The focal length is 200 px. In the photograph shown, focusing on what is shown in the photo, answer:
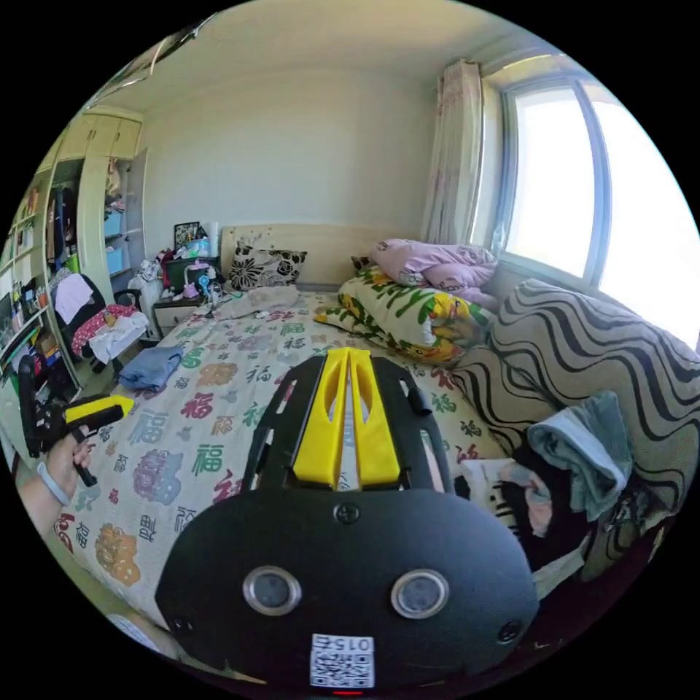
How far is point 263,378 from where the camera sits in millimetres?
752

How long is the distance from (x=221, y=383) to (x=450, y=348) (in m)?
0.993

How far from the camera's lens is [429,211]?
4.521 feet

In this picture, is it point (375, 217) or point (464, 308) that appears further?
point (375, 217)

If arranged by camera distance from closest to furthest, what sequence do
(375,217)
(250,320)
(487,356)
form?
(487,356) < (250,320) < (375,217)

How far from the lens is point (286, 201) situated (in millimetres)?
1523

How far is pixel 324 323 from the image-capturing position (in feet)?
4.041

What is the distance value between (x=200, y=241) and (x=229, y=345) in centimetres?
128.5

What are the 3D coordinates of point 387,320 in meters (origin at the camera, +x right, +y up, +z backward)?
(0.170, 0.163, -0.970)

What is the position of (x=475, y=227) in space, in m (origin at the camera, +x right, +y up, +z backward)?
(0.818, 0.845, -1.064)

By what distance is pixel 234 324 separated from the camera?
1.140m

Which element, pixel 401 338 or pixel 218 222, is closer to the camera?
pixel 401 338

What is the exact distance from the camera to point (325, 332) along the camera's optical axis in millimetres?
1137

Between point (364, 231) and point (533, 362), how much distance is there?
5.708ft

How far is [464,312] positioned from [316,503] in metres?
0.969

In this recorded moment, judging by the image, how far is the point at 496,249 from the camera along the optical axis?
996 millimetres

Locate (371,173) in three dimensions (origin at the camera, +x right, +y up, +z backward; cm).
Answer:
(17.8, 167.0, -146.1)

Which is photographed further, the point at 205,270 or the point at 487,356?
the point at 205,270

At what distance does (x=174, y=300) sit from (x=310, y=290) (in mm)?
1257

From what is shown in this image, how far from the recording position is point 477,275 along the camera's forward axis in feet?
2.943

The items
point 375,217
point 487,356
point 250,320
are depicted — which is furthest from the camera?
point 375,217

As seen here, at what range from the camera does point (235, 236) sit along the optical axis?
1.560m

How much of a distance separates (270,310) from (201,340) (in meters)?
0.512
